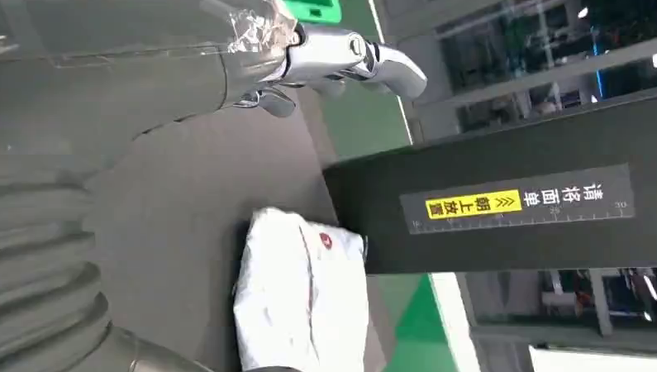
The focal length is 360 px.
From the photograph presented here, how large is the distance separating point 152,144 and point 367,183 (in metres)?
0.24

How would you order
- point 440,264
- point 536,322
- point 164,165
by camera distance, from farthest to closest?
point 536,322
point 440,264
point 164,165

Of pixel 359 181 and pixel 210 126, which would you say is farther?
pixel 359 181

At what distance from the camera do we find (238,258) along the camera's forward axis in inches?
12.46

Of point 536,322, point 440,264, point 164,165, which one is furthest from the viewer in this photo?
point 536,322

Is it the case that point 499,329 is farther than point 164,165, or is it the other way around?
point 499,329

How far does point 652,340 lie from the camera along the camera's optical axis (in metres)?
2.21

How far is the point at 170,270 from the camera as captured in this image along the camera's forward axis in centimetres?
25.9

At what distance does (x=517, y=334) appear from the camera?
2780mm

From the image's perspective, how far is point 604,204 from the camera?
0.994ft

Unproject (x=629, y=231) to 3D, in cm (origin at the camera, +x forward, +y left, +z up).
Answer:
(30.0, -26.4, -4.0)

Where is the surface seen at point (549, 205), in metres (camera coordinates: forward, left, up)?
(0.325, -0.208, -0.018)

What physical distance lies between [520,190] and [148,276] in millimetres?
326

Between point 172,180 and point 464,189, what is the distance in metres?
0.28

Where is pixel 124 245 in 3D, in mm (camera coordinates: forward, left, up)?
(234, 134, -39)

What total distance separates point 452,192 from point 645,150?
0.16m

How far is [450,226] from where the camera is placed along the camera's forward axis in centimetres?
38.4

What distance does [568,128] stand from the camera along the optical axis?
0.979 feet

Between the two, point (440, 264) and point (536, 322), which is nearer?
point (440, 264)

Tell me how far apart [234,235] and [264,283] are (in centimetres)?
5.2

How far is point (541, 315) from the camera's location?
2722 mm

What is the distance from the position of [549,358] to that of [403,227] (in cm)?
281.5

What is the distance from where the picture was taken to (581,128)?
29.4 cm
